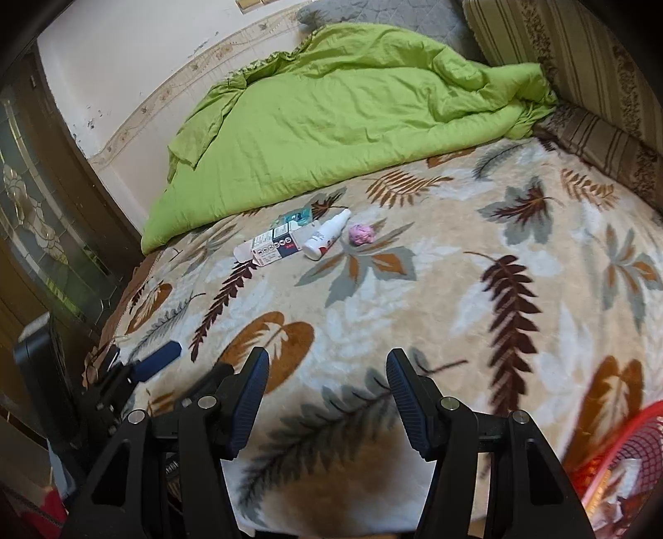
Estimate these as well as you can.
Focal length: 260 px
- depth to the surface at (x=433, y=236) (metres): 0.302
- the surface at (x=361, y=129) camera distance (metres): 0.504
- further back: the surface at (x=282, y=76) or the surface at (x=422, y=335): surface at (x=282, y=76)
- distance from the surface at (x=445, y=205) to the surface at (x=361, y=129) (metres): 0.314
